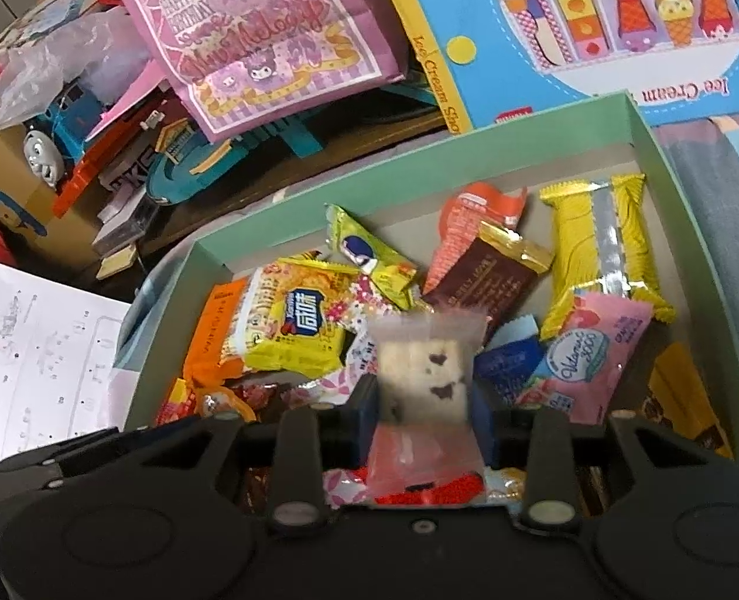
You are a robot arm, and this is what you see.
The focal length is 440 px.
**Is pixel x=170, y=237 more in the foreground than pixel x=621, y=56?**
No

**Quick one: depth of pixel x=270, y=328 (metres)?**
The camera is 0.263 metres from pixel x=270, y=328.

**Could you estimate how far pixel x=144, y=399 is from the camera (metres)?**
I'd say 0.316 metres.

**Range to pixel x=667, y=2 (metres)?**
0.182 metres from the camera.

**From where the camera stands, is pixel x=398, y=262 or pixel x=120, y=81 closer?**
Pixel x=398, y=262.

